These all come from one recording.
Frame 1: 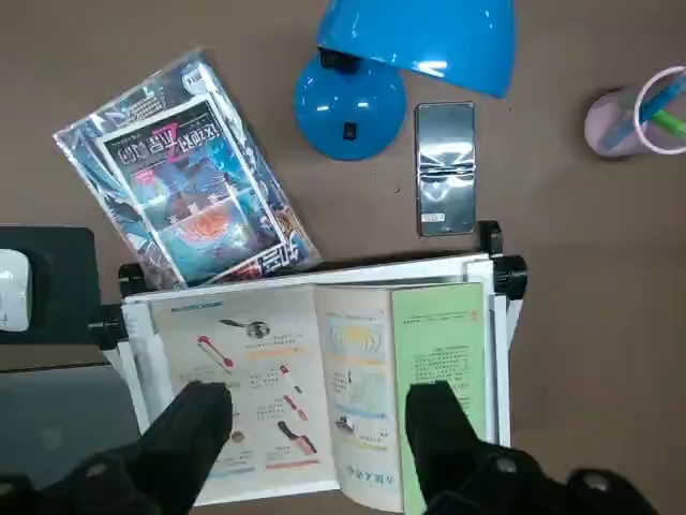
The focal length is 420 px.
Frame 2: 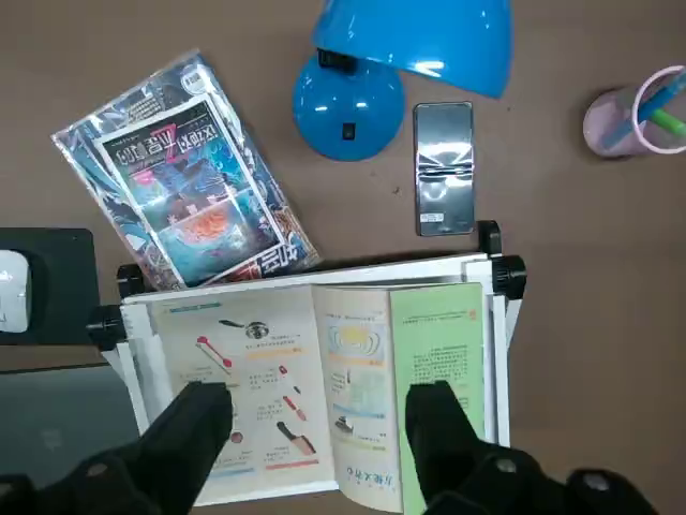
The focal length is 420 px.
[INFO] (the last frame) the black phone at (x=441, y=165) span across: 3 inches.
